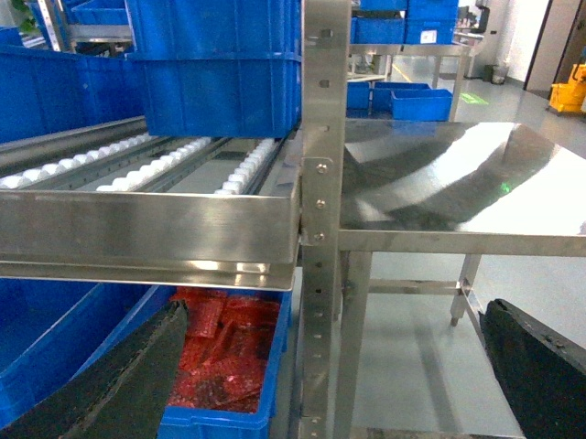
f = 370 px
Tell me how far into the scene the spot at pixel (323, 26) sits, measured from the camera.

Estimated at 37.0 centimeters.

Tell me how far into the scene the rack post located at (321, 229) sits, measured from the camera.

Estimated at 49.7 centimeters.

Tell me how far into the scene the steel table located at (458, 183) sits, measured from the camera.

Estimated at 69.6 centimeters.

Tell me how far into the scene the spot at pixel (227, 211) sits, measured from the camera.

Estimated at 34.2 centimeters.

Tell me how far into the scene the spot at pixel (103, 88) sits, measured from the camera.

Estimated at 87.9 centimeters.

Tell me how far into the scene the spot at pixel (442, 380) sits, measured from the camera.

Estimated at 121.6 centimeters.

